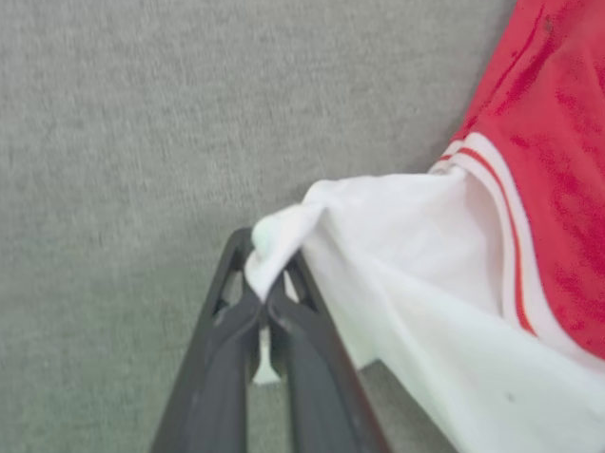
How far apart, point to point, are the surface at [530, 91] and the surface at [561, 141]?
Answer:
2 cm.
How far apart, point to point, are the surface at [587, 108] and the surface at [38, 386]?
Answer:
19 cm.
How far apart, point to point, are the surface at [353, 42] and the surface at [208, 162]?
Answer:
8 cm.
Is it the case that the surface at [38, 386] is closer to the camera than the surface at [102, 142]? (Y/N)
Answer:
Y.
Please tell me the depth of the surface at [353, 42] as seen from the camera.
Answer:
18 cm.
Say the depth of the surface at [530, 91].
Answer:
17 cm.
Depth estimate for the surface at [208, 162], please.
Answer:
15 cm.
